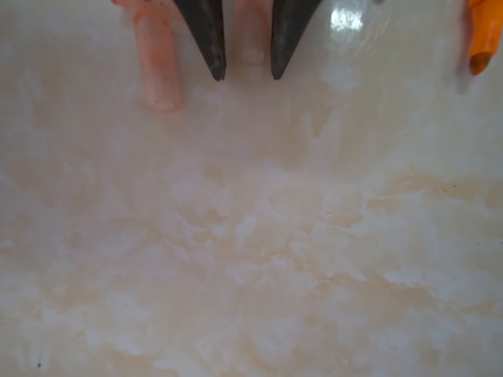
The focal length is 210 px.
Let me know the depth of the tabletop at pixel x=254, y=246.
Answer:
10.7 cm
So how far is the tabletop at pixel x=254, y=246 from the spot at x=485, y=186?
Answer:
10.9 cm
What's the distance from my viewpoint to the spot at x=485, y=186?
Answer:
9.7 cm
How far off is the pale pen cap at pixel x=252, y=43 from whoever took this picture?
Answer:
9.8 cm
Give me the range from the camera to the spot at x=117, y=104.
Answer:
10.6 cm
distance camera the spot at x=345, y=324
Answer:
10.8 cm
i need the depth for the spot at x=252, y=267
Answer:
10.8 cm
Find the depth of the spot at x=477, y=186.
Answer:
9.8 cm
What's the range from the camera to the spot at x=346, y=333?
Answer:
10.8 cm
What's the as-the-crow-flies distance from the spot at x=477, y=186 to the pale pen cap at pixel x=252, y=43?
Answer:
12.0 cm
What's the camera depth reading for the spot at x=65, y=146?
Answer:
10.9 cm
